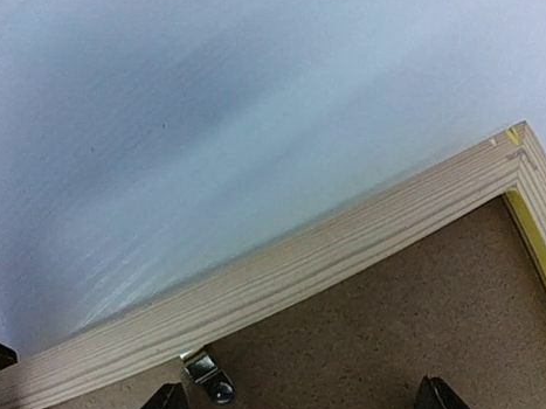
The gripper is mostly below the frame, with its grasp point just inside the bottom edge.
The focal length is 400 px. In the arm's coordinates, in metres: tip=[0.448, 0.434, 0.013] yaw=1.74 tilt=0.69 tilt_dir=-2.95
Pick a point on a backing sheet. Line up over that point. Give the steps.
Backing sheet: pixel (405, 352)
Where the gripper would land: (300, 394)
Error right in the picture ~ 0.030 m
Error up in the picture ~ 0.011 m
Picture right, in the arm's axes = (cos(yaw), sin(yaw)) = (cos(1.74), sin(1.74)) = (-0.168, 0.986)
Picture up, in the arm's axes = (-sin(yaw), cos(yaw)) = (-0.986, -0.168)
Move = error right * picture right + error up * picture up = 0.030 * (-0.168, 0.986) + 0.011 * (-0.986, -0.168) = (-0.016, 0.028) m
Goal = tip + move = (0.448, 0.434) + (-0.016, 0.028) = (0.432, 0.462) m
Length of the move = sqrt((-0.016)**2 + 0.028**2) = 0.032 m
Lined up before the move (within 0.02 m)? 0.032 >= 0.02, so no
